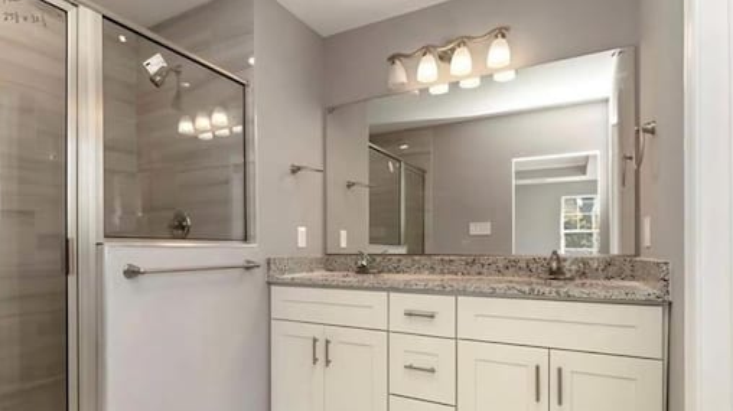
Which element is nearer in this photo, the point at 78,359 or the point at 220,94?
the point at 78,359

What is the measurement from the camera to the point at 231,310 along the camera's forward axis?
206cm

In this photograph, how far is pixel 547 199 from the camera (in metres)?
2.24

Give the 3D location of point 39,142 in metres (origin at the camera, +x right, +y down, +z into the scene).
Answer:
(-1.27, -0.25, 1.72)

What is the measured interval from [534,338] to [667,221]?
573 mm

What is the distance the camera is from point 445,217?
8.08 feet

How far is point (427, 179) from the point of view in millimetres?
2531

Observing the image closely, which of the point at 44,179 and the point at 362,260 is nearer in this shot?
the point at 44,179

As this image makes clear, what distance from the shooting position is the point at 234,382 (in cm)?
205

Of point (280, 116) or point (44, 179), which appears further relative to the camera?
point (280, 116)

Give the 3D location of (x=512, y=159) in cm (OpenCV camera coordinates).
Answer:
(72, -23, 235)

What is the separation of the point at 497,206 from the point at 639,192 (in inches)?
23.6

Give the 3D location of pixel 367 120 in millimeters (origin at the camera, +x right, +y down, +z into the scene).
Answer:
(0, -491, 2677)

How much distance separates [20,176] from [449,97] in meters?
1.98

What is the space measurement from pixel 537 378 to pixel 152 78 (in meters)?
2.01

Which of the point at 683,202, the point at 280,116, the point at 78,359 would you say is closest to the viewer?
the point at 683,202

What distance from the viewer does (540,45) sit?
7.36 feet

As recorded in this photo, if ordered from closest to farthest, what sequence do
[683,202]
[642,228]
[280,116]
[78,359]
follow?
[683,202] < [78,359] < [642,228] < [280,116]

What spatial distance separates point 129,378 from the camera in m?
1.59

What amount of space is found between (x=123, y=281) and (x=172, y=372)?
0.43 metres

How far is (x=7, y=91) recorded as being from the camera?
5.88ft

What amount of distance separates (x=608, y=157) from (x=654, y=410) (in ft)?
3.48

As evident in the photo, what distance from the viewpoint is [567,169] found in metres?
2.23
